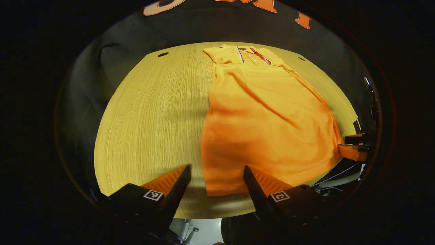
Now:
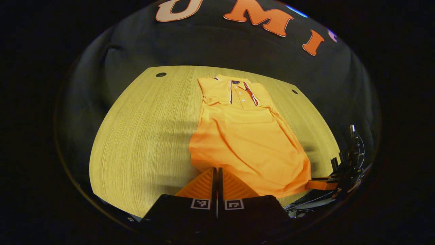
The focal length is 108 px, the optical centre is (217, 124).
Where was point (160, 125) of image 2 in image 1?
[170, 88]
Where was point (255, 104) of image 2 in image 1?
[268, 63]
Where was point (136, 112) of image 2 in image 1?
[142, 86]
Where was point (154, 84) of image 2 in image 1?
[157, 62]
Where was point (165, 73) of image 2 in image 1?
[167, 53]
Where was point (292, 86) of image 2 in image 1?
[297, 54]
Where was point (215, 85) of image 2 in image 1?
[222, 51]
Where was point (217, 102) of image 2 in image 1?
[228, 61]
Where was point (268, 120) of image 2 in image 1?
[286, 75]
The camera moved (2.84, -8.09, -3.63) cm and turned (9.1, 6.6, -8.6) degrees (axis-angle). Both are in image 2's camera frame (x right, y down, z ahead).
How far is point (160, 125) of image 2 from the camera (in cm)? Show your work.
Same point in image 1: (170, 88)
Lens distortion: too large to triangulate
Estimated depth: about 27.1 cm
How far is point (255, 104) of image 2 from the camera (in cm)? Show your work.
Same point in image 1: (268, 63)
Lens distortion: too large to triangulate
Estimated depth: about 38.5 cm
